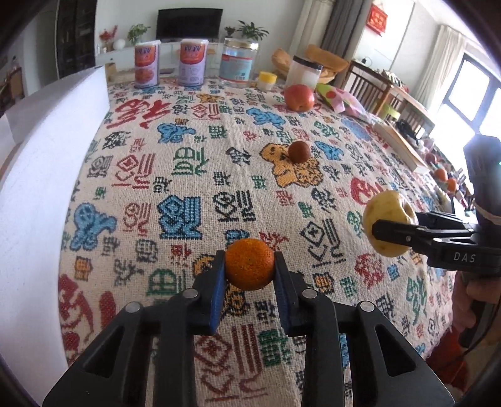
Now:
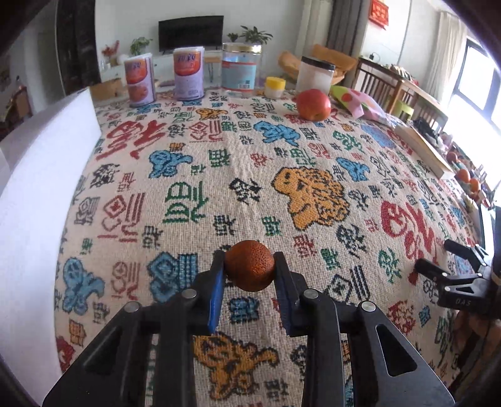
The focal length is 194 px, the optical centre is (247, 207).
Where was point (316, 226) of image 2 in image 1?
[294, 185]
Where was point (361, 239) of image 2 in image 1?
[332, 200]
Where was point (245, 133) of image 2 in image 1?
[239, 115]
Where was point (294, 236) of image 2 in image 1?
[276, 191]
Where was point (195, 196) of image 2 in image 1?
[198, 157]
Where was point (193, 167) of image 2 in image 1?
[195, 137]
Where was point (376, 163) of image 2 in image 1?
[350, 149]
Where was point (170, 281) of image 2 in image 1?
[177, 216]
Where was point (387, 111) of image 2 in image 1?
[373, 112]
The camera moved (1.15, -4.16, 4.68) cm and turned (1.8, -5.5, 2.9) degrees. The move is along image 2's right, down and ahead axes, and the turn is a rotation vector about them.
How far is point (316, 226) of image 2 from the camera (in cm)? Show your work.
Match in image 1: (294, 185)
Lens distortion: small
Corrected for the turn = (294, 185) rotated by (-1.8, 5.5, -2.9) degrees = (313, 188)
Parallax in y = 188 - 226 = -38 px
Pixels from centre = 188 - 207 = -19 px
Depth = (focal length * move down - pixels from centre * move ahead) / parallax = (194 * (-4.16) - (-19) * 4.68) / (-38) = (-807.04 - (-88.92)) / (-38) = -718.12 / (-38) = 18.9 cm
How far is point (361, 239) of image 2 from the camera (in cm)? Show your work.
Match in image 1: (332, 200)
Lens distortion: too large to triangulate
Depth by eye ~ 17.9 cm
